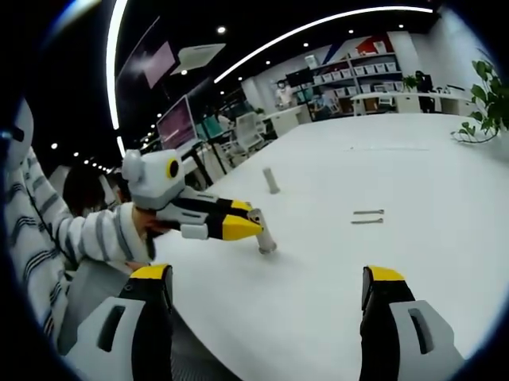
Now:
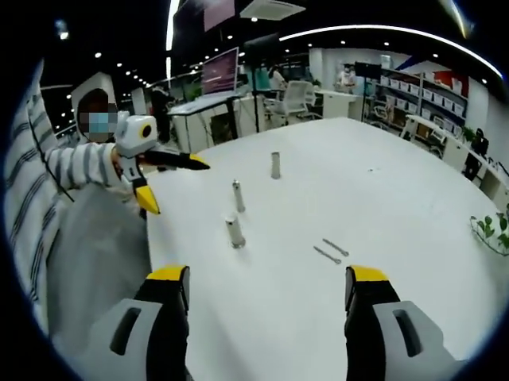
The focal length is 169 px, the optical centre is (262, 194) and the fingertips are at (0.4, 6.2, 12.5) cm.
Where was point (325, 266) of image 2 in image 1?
[368, 231]
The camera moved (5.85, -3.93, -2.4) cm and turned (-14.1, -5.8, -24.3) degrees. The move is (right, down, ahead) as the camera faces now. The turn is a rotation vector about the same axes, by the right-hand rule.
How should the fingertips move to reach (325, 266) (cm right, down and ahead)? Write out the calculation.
In image 1: (368, 231)
Lens distortion: too large to triangulate
Depth ~ 22.5 cm
Right of the camera ~ 9.5 cm
Down from the camera ~ 10.9 cm
Offset = (right, down, depth) - fingertips = (9.5, 10.9, 22.5) - (0.4, 6.2, 12.5) = (9.1, 4.7, 10.0) cm
Would the fingertips close on that exact spot? no
